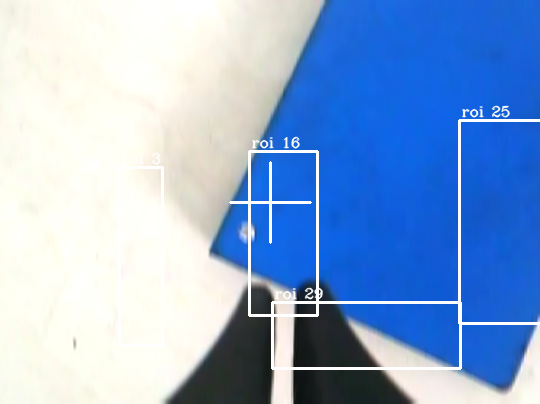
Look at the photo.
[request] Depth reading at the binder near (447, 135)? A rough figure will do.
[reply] Depth: 28 cm.
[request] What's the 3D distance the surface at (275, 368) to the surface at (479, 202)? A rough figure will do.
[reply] approx 21 cm
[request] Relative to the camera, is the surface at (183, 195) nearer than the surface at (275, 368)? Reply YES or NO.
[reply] NO
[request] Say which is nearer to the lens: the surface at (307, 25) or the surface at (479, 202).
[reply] The surface at (479, 202) is the nearer one.
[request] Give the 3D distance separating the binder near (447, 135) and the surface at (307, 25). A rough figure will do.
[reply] Straight line: 10 cm.
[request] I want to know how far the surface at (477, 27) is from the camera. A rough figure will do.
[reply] The depth is 29 cm.
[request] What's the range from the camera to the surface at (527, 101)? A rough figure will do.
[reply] About 28 cm.
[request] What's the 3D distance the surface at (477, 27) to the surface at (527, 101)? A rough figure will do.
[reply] Looks like 4 cm.
